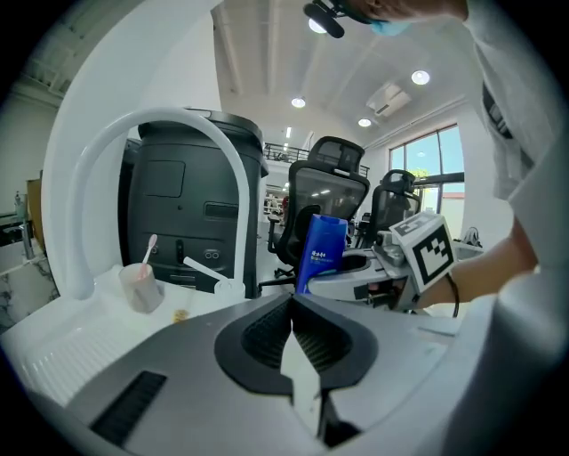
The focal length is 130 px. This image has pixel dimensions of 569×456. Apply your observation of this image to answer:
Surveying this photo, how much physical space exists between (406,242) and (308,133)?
19.693ft

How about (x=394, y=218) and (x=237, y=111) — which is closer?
(x=394, y=218)

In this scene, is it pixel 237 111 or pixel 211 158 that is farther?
pixel 237 111

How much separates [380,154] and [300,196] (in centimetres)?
629.5

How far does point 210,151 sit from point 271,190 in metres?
5.08

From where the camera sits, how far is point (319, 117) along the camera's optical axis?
14.056ft

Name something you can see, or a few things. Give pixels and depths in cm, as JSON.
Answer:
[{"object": "bottle", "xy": [321, 251], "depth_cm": 16.7}]

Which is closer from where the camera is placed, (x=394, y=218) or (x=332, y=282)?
(x=332, y=282)

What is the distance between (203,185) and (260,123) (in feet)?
18.85

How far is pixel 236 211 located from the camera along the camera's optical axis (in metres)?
0.46

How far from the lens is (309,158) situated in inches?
27.02

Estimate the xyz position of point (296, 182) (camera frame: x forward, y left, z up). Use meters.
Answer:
(0.694, -0.055, 0.238)

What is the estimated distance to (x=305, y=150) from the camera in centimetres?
508.7

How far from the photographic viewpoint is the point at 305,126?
4.57m

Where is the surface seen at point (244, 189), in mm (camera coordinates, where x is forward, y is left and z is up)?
(186, 61, 54)

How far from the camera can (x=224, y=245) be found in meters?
0.46

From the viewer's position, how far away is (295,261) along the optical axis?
84.0cm

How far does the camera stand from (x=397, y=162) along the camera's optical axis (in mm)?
4184
